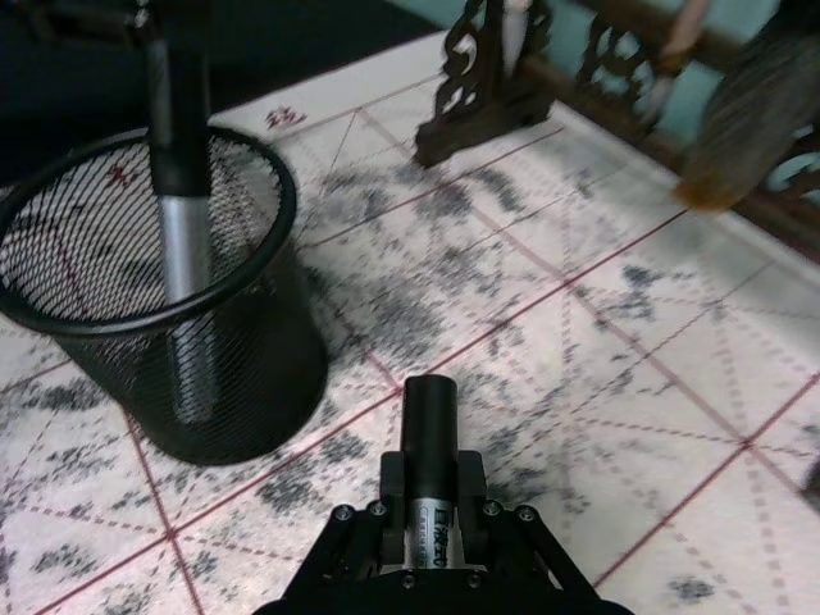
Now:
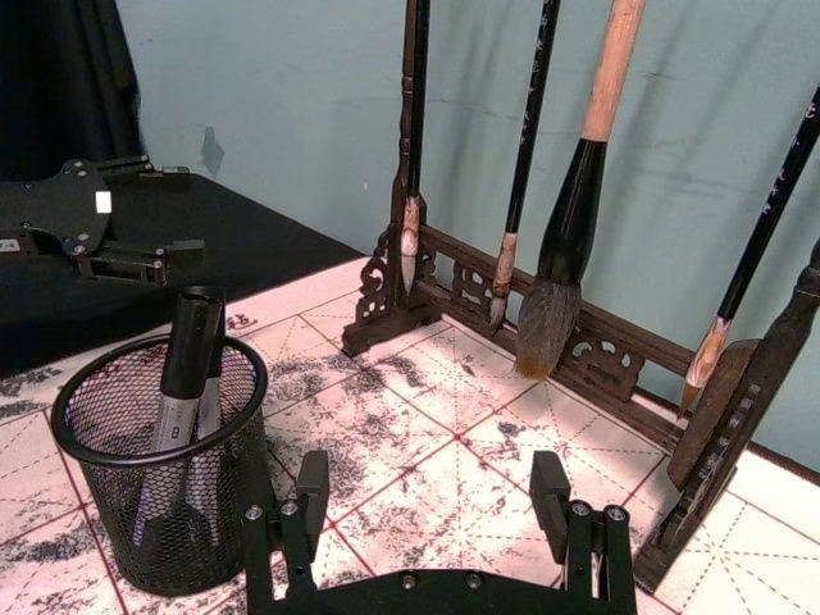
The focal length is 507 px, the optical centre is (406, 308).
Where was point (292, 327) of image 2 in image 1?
[351, 125]
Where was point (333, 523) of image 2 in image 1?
[399, 389]
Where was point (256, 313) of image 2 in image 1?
[306, 106]
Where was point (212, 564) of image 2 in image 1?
[242, 437]
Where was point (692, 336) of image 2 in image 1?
out of view
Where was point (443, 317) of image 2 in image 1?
[554, 114]
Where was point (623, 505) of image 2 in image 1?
[800, 393]
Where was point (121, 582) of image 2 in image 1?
[144, 442]
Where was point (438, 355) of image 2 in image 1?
[543, 168]
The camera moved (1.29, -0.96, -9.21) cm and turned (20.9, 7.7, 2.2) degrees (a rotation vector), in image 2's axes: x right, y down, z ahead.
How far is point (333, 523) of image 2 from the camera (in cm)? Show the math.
In image 1: (399, 389)
Lens distortion: small
Without the rotation = (399, 389) rotated by (-20.9, -7.7, -2.2) degrees = (331, 605)
Disparity in y = 605 − 523 = 82 px
Pixels from centre = 605 − 308 = 297 px
Depth = (focal length × move down − pixels from centre × move ahead) ÷ disparity = (507 × (-0.96) − 297 × (-9.21)) ÷ 82 = (-486.72 − (-2735.37)) ÷ 82 = 2248.65 ÷ 82 = 27.4 cm
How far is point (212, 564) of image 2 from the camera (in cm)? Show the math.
In image 1: (242, 437)
Lens distortion: small
Without the rotation = (242, 437) rotated by (-20.9, -7.7, -2.2) degrees = (131, 693)
Disparity in y = 693 − 564 = 129 px
Pixels from centre = 693 − 308 = 385 px
Depth = (focal length × move down − pixels from centre × move ahead) ÷ disparity = (507 × (-0.96) − 385 × (-9.21)) ÷ 129 = (-486.72 − (-3545.85)) ÷ 129 = 3059.13 ÷ 129 = 23.7 cm
